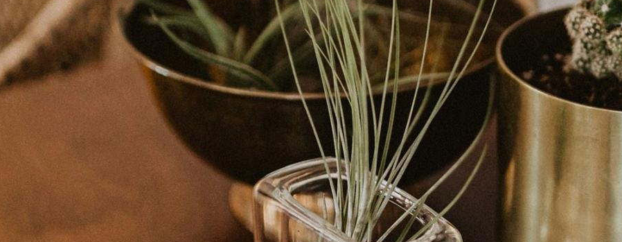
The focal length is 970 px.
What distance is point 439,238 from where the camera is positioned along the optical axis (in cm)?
50

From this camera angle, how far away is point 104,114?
0.94 meters

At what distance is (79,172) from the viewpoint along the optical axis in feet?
2.76

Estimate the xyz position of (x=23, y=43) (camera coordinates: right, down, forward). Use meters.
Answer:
(-0.35, -0.10, 1.24)

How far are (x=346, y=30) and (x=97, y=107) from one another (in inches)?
19.3

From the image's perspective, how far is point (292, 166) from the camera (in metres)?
0.57

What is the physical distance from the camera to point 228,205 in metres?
0.78

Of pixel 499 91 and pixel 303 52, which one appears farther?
pixel 303 52

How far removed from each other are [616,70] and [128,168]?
45cm

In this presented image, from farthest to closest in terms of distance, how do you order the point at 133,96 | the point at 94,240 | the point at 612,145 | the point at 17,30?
1. the point at 17,30
2. the point at 133,96
3. the point at 94,240
4. the point at 612,145

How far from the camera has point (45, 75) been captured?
1.25 meters

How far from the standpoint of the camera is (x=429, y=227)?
20.0 inches

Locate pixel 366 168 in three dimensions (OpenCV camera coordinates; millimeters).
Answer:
(29, 25, 518)

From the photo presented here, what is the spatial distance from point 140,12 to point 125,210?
0.16 meters

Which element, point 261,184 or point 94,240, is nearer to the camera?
point 261,184

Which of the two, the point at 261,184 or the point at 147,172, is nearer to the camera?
the point at 261,184

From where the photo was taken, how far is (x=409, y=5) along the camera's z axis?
0.88 metres

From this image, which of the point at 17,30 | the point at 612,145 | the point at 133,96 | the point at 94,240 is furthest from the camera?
the point at 17,30

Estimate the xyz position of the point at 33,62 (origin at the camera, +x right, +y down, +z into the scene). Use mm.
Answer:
(-336, -71, 1223)

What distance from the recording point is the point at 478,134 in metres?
0.64

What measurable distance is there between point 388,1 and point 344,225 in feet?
1.28

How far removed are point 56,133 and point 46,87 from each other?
0.10m
